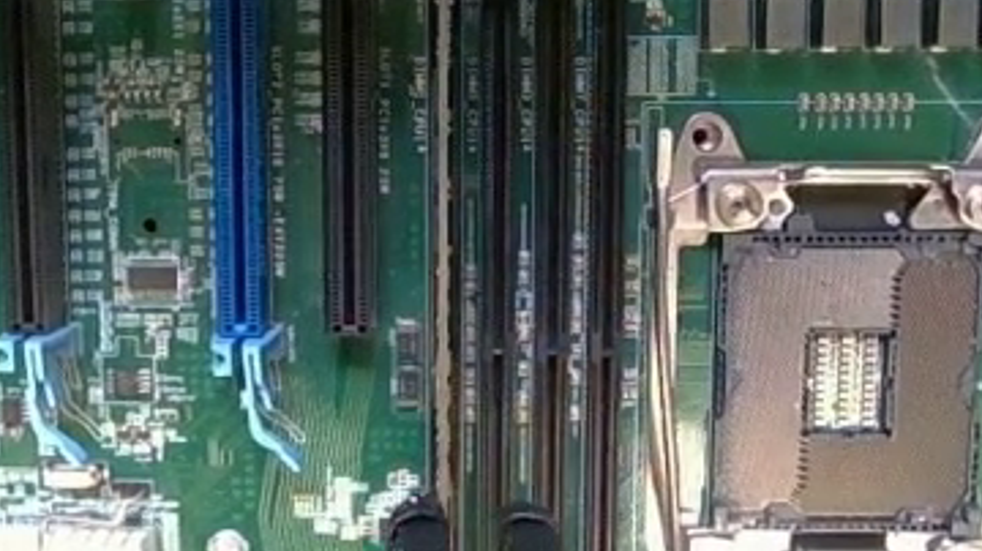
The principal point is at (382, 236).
### Report the vector from the camera to the square metal processor socket as three numbers in inches, with axes x right, y up, z backward.
(3.5, -1.1, -8.1)

